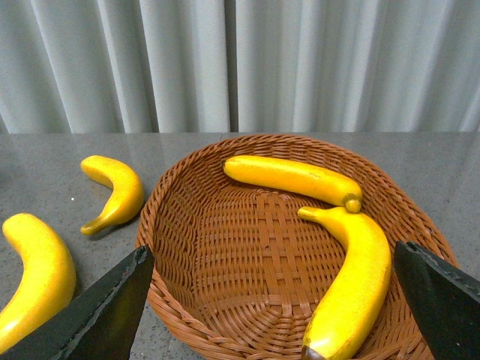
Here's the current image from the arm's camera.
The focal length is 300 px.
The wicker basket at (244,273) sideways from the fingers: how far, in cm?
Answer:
left: 0.5
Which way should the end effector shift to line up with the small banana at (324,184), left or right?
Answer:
right
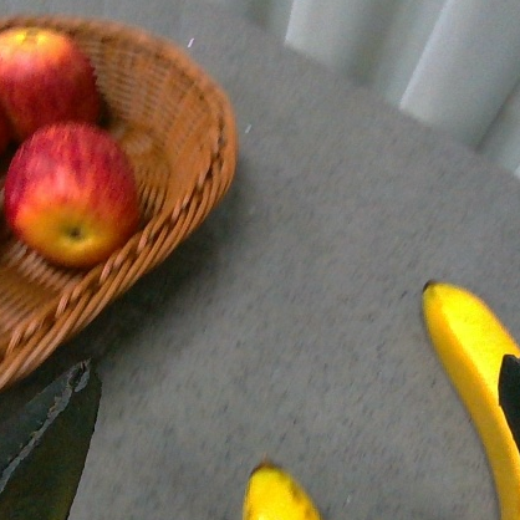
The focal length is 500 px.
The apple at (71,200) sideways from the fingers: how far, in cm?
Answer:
left: 9.0
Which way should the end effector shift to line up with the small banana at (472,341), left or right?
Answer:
right
